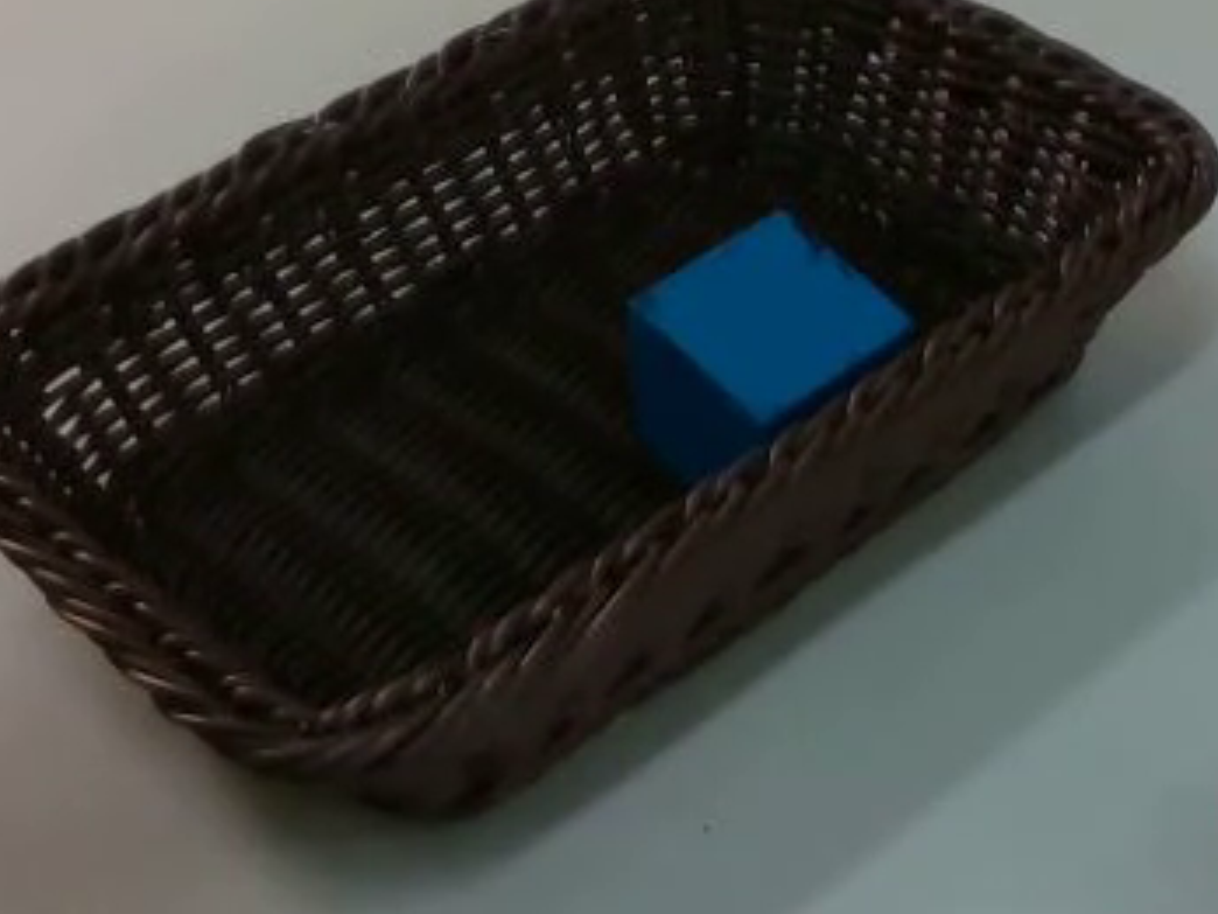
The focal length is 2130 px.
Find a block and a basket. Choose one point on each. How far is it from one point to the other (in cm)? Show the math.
Block: pixel (764, 341), depth ≈ 49.6 cm
Basket: pixel (750, 551), depth ≈ 47.2 cm
Offset across the image ≈ 5.0 cm
Depth offset = 49.6 - 47.2 = 2.4 cm
Total distance = √(offset across the image² + depth offset²) = √(5.0² + 2.4²) = 5.5 cm
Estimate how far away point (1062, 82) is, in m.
0.556
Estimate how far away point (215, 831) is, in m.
0.484
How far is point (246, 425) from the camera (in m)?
0.557
